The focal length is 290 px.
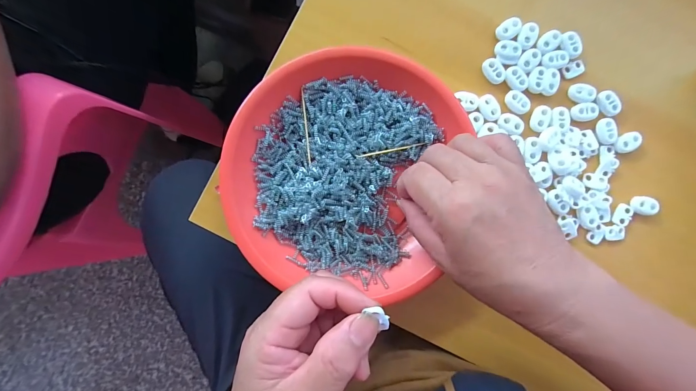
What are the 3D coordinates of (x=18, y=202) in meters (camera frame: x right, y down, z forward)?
(-0.320, 0.007, 0.284)

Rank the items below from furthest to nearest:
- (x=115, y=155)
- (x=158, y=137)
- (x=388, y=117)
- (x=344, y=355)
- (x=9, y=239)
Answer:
(x=158, y=137) > (x=115, y=155) > (x=9, y=239) > (x=388, y=117) > (x=344, y=355)

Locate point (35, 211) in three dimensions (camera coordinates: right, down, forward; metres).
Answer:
(-0.320, 0.017, 0.300)

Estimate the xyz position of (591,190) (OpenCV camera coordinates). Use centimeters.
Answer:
(20.8, -0.5, 25.0)

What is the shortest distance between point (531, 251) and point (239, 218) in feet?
0.632

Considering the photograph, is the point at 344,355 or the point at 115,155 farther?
the point at 115,155

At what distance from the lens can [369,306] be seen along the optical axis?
16.0 cm

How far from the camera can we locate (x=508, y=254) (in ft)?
0.526

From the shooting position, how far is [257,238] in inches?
8.85

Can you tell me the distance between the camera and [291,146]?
0.780 ft

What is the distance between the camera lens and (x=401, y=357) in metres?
0.243

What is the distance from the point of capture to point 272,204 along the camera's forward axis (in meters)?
0.231

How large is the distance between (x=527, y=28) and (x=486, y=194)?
17.9 cm

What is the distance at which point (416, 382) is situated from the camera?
0.217 metres

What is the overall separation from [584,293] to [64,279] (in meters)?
1.058

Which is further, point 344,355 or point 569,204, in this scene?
point 569,204

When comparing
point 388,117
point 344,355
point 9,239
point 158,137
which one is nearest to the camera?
point 344,355

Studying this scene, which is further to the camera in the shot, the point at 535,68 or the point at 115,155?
the point at 115,155

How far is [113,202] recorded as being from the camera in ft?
1.634

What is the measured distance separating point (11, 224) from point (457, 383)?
42.8 cm

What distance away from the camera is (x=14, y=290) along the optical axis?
2.455ft

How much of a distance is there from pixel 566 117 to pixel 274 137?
244mm

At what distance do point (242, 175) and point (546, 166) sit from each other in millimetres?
247
